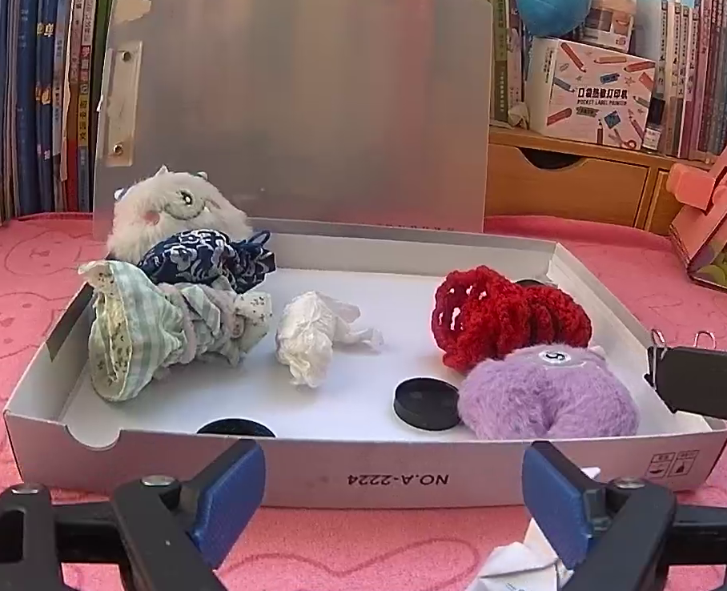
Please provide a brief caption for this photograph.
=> Scrunchies and plush items in a shallow box
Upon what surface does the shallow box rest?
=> A pink cloth covering
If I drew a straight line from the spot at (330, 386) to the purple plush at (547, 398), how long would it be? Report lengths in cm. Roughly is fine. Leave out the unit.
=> 10
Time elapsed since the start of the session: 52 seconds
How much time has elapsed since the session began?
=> The elapsed time is 52 seconds.
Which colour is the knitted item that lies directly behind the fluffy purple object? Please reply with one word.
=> Red
